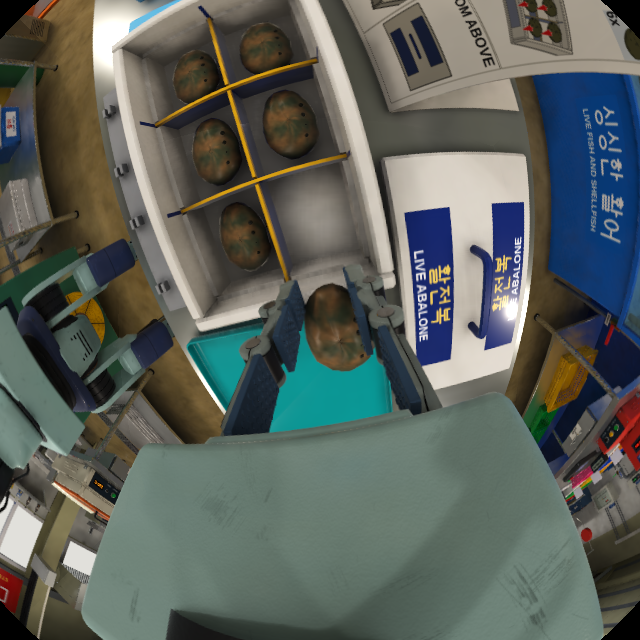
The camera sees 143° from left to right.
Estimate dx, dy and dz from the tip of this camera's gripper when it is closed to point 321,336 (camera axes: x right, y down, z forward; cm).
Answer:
(-0.2, 2.5, 1.7)

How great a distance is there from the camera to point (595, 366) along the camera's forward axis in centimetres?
114.0

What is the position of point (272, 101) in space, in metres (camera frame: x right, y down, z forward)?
(-0.046, -0.212, 0.182)

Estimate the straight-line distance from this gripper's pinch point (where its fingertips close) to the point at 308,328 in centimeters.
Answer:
3.0

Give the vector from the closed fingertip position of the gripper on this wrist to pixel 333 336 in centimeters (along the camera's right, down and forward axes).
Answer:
(0.7, 2.5, 1.7)

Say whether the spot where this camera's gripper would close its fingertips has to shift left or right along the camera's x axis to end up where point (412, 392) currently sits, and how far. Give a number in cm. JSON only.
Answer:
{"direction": "right", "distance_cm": 2.5}

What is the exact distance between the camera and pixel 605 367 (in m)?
1.027

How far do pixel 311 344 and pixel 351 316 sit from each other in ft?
0.124

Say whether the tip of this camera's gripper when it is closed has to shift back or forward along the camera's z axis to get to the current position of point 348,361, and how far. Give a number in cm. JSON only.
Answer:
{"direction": "forward", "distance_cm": 2.9}

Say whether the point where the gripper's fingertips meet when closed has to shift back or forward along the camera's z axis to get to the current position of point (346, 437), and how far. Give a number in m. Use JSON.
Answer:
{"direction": "back", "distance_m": 0.125}

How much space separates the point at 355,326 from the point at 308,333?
0.117 feet

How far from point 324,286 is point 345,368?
0.237ft

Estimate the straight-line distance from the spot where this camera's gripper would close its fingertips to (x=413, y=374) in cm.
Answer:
10.2

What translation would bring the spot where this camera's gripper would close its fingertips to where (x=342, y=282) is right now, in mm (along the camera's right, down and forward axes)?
(17, -20, 52)

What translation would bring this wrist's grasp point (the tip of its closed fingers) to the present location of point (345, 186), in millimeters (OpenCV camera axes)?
(24, -126, 71)

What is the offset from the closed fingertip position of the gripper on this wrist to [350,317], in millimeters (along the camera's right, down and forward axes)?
(19, 11, 12)

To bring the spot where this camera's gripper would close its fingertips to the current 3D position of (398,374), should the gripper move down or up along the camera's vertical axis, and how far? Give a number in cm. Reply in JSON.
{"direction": "down", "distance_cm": 3.1}

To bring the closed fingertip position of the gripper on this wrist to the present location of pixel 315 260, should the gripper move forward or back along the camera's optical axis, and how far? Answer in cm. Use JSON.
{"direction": "forward", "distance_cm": 11.3}

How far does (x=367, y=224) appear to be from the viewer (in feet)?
0.663

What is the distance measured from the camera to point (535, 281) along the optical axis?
113.7 cm
